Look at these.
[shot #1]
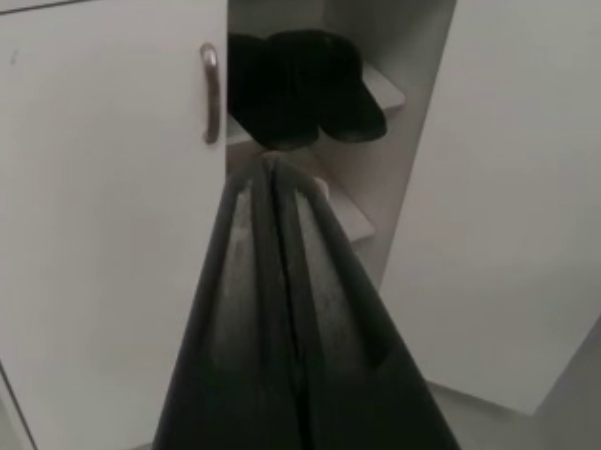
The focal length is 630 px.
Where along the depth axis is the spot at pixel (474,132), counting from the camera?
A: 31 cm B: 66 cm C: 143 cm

B

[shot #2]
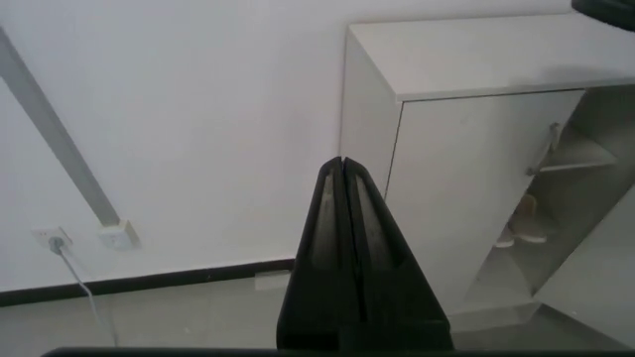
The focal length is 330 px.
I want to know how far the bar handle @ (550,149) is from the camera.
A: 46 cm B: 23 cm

A

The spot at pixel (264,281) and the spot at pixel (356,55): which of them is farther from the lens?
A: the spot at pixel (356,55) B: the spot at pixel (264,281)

B

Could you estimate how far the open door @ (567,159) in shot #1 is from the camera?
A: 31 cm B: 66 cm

B

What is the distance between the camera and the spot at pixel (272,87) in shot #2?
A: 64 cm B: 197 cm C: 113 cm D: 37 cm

A

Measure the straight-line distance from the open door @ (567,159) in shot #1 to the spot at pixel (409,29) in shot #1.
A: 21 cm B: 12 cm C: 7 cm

A

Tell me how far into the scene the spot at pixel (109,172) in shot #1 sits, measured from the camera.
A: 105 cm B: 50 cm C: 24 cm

B

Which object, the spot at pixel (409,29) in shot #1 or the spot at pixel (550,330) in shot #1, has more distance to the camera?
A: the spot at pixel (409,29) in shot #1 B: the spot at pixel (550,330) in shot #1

B

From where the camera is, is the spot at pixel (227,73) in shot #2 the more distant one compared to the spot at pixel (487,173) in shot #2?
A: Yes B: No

A

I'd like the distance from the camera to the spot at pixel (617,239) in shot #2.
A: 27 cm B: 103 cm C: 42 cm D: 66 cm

D

